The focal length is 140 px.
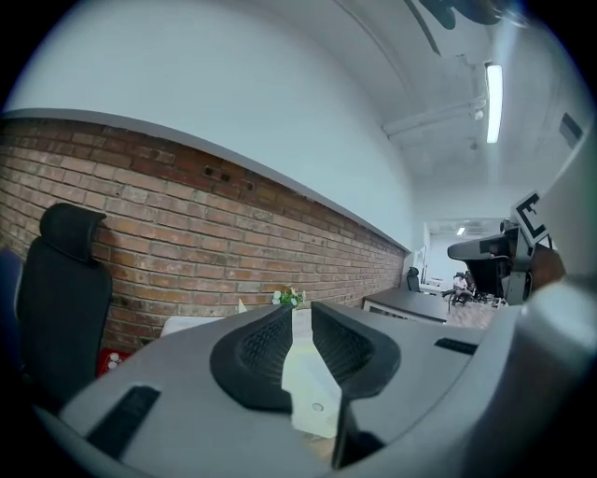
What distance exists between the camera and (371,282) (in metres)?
1.44

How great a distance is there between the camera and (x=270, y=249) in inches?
27.14

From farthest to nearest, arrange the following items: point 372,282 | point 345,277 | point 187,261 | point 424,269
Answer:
1. point 424,269
2. point 372,282
3. point 345,277
4. point 187,261

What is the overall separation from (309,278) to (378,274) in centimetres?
113.4

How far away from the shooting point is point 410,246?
2.18m

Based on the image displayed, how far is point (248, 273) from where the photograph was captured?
62.2 cm

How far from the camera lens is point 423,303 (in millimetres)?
1133

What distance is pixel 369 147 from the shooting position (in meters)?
1.08

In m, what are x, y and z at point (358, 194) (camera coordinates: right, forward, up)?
(0.413, 0.933, 0.301)

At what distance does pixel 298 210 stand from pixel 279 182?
0.21 metres

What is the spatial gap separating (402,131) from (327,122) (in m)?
1.40

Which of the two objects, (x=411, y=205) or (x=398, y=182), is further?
(x=411, y=205)

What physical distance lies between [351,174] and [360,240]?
2.029 ft

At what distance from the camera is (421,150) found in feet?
5.62

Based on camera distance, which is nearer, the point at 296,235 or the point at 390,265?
the point at 296,235

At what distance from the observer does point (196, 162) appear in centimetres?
46.3

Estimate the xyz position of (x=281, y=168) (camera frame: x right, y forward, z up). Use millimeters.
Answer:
(-79, 554, 288)

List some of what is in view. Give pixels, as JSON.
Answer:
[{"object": "folder", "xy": [312, 391]}]
